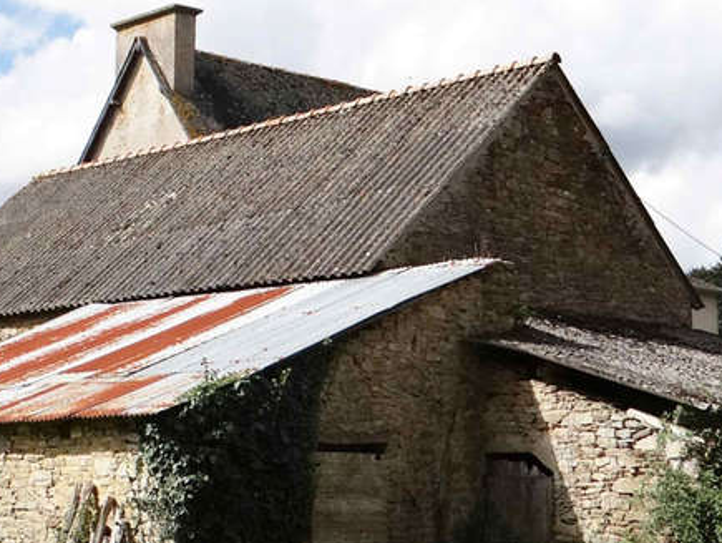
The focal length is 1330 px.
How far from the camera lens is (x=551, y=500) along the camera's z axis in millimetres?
14912

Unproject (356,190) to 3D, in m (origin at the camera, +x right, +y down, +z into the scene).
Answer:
(-0.08, -1.24, 20.27)

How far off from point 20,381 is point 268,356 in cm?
427

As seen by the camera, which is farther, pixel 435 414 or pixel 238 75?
pixel 238 75

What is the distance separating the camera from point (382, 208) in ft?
62.9

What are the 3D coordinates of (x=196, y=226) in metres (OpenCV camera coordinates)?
(-2.74, -0.75, 22.18)

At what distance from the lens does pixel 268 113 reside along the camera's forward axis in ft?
102

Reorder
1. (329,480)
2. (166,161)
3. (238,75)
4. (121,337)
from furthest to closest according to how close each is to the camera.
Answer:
(238,75)
(166,161)
(121,337)
(329,480)

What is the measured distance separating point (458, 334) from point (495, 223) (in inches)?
165

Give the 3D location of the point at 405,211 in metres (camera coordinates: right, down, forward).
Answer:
(0.63, -0.84, 18.61)

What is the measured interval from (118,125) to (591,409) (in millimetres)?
19610

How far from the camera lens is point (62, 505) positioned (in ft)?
44.1

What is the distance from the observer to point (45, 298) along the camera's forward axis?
2242cm

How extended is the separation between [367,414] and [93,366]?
3599 mm

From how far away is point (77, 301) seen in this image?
21673 millimetres

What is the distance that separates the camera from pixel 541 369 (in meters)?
15.2

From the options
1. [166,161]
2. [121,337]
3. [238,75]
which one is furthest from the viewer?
[238,75]

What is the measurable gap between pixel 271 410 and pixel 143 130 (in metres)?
18.6

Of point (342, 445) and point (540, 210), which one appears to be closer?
point (342, 445)

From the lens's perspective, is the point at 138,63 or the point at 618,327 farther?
the point at 138,63

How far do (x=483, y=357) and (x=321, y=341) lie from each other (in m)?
2.73

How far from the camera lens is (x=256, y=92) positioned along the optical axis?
3146 centimetres

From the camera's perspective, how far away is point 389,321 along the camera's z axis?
48.1 ft
